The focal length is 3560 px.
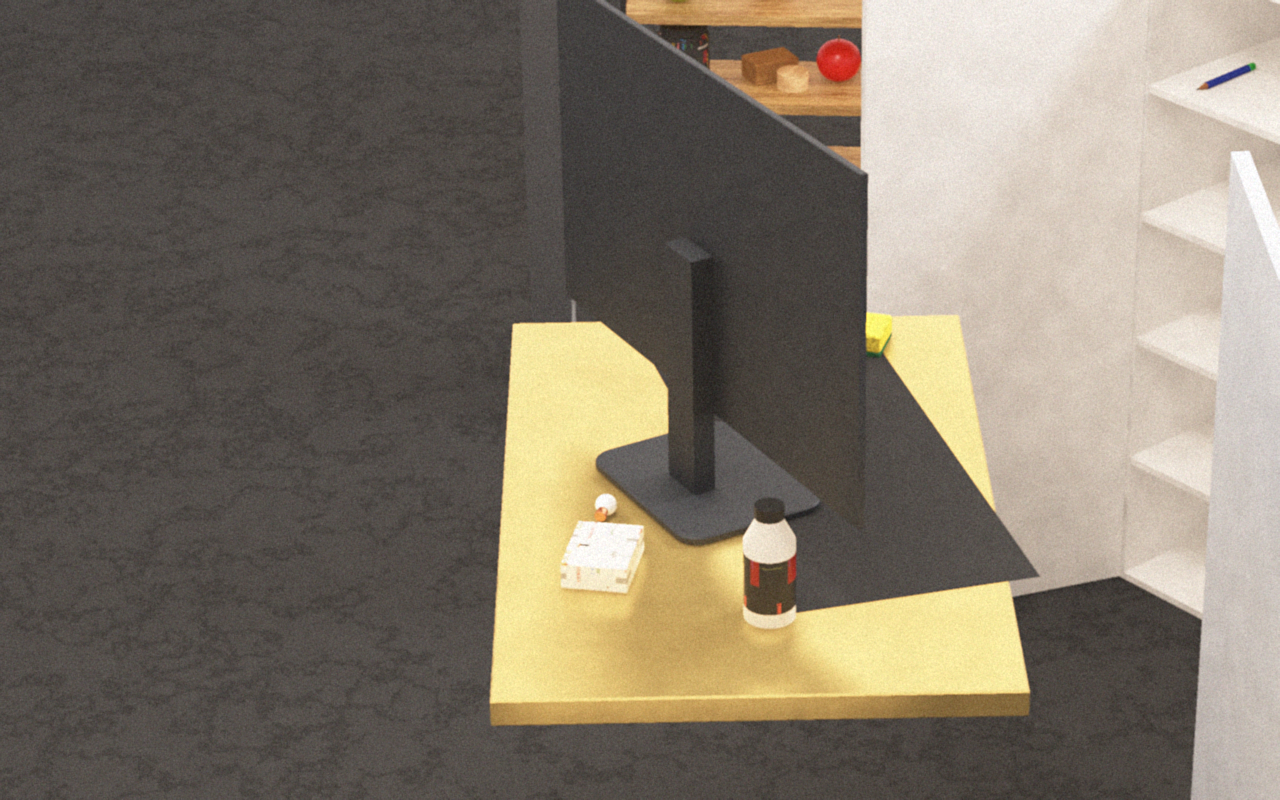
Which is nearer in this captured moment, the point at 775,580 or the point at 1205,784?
the point at 775,580

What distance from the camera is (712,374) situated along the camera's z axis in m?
3.68

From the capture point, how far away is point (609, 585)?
3576 mm

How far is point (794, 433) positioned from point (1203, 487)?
1.39 metres

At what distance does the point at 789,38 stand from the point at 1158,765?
2532 millimetres

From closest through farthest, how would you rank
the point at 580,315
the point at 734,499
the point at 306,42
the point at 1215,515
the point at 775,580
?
the point at 775,580
the point at 734,499
the point at 1215,515
the point at 580,315
the point at 306,42

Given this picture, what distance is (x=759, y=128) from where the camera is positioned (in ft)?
11.36

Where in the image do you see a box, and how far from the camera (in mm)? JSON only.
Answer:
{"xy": [602, 557], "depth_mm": 3585}

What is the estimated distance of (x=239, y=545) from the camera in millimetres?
5105

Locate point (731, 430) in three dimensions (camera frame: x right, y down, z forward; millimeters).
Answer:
(99, 33, 3857)

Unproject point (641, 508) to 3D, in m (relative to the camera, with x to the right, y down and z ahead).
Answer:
(0.002, 0.113, 3.724)

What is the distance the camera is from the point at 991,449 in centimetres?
480.9

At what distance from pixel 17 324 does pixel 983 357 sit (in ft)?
5.84

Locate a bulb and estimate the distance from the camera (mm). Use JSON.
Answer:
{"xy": [605, 506], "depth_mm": 3702}

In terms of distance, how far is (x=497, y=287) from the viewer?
5.84 meters

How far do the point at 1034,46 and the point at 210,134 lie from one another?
2267mm

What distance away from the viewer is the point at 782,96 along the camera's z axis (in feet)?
18.75

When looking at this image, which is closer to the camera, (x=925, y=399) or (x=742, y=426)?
(x=742, y=426)

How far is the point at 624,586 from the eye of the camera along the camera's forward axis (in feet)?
11.72
